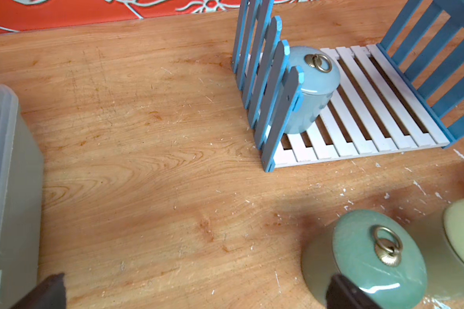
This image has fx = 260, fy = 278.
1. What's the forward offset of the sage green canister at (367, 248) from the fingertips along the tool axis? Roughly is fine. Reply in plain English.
Roughly 101 mm.
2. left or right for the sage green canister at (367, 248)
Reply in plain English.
Should be right.
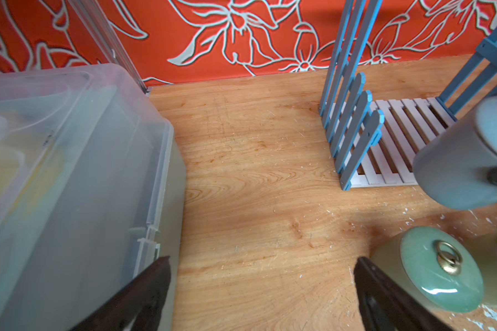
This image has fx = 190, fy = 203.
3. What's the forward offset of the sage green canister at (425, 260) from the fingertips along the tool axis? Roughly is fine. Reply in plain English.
Roughly 72 mm.
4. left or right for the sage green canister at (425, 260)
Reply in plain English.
Should be right.
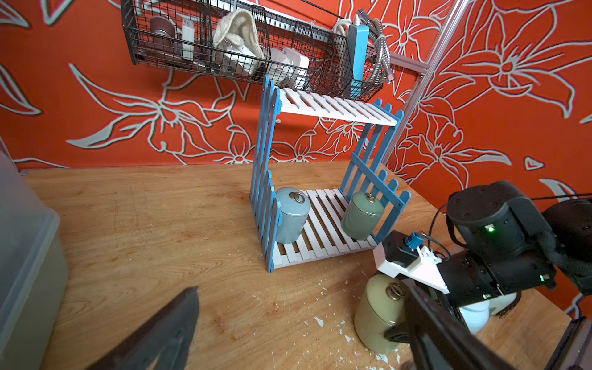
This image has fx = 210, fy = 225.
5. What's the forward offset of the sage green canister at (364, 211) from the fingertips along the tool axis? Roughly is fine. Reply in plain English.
Roughly 325 mm.
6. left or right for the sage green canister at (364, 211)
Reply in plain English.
Should be right.
